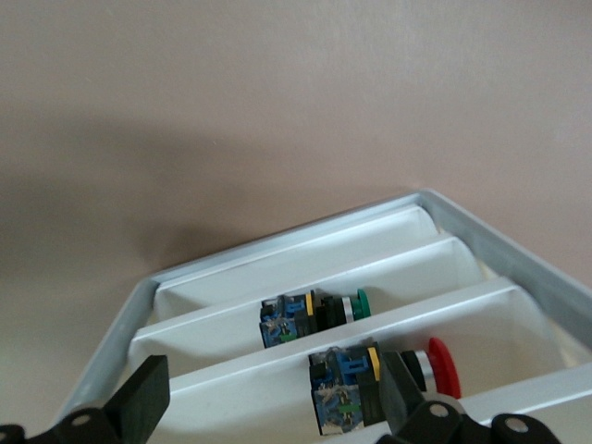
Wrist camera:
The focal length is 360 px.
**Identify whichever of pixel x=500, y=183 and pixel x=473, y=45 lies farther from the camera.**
Pixel x=500, y=183.

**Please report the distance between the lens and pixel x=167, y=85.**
Approx. 28.4 centimeters.

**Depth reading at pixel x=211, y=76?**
Approx. 28.4 centimeters.

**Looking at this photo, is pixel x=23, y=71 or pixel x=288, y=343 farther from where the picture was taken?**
Pixel x=23, y=71.

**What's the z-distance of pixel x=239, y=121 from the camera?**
Approx. 29.9 centimeters.

